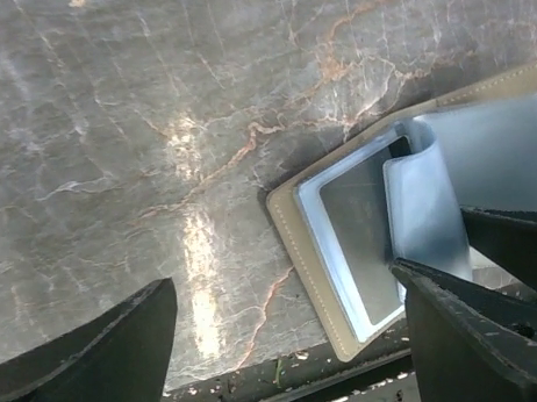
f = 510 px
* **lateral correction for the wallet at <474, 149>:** Right by 0.09 m
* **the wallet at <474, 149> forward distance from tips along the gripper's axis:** 0.11 m
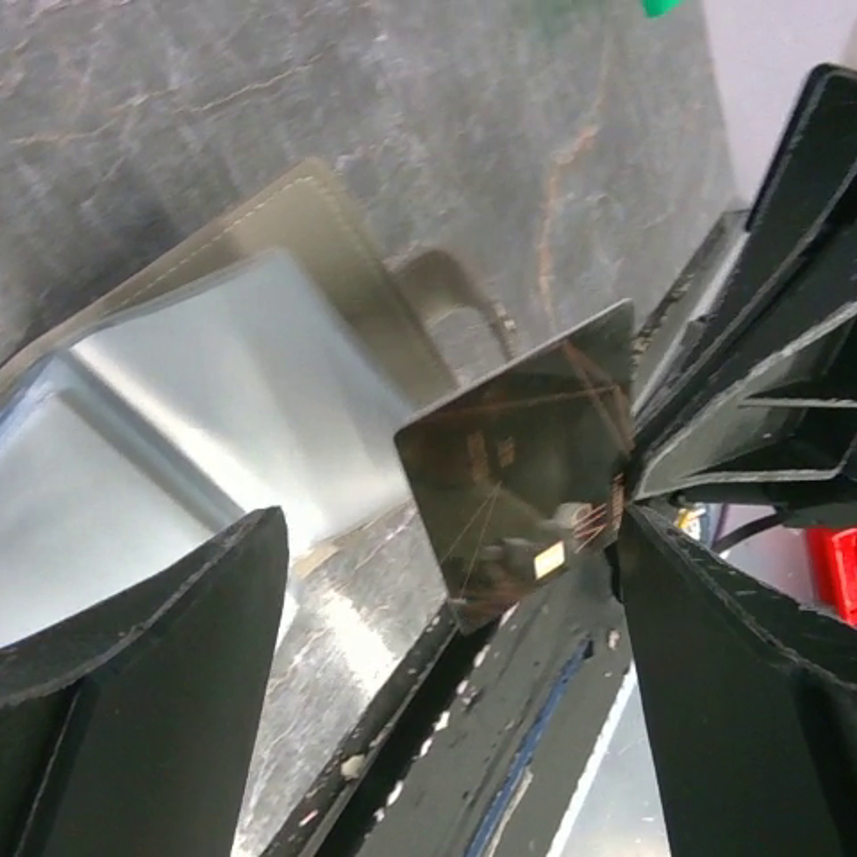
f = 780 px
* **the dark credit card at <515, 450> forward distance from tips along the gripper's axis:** 0.02 m
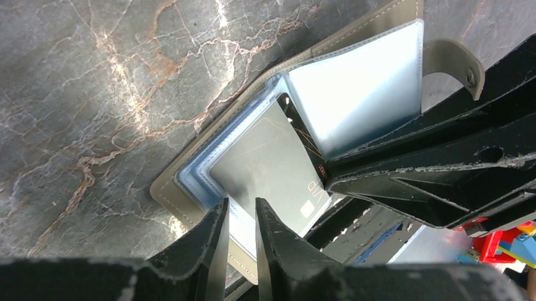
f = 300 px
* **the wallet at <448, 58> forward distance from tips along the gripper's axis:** 0.07 m
